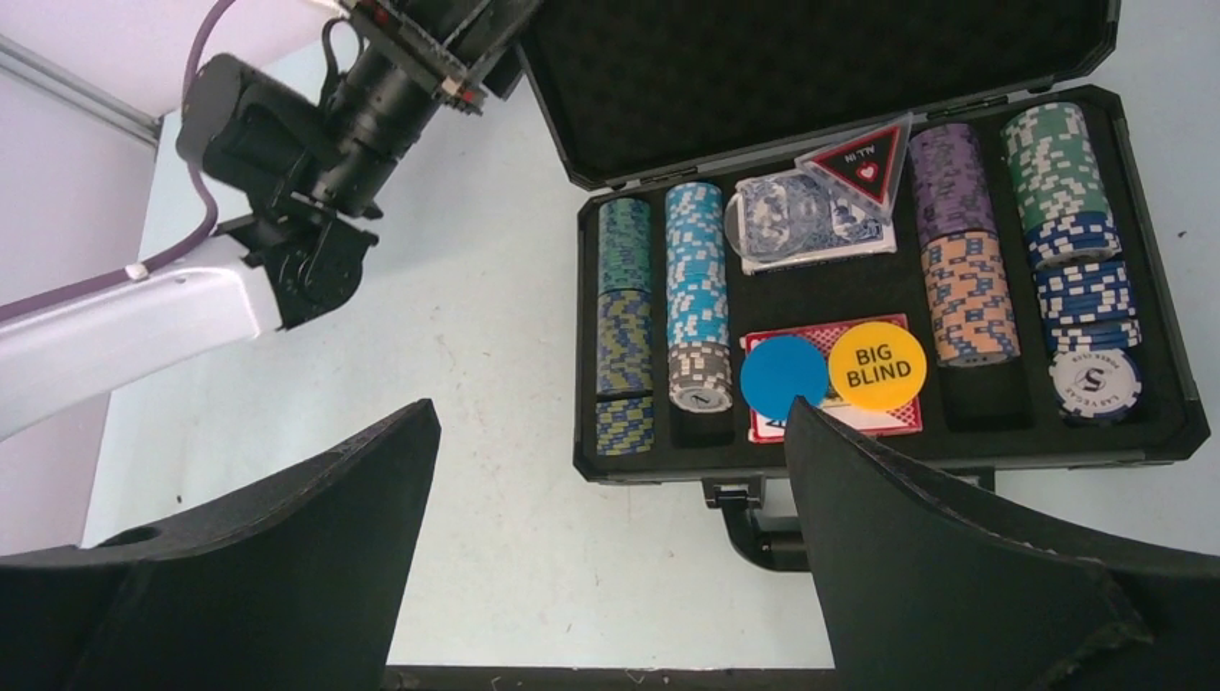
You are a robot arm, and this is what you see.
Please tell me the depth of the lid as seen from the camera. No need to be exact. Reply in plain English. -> It's about 43 centimetres away.
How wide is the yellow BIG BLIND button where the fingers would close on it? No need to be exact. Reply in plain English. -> Something like 5 centimetres.
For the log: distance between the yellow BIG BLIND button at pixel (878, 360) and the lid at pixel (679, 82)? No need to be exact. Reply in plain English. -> Looks like 23 centimetres.
